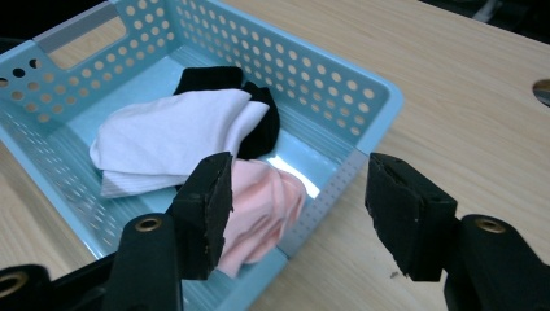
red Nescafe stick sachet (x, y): not in the image
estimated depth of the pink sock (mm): 224
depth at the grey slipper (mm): can't see any grey slipper
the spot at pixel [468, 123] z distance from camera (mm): 287
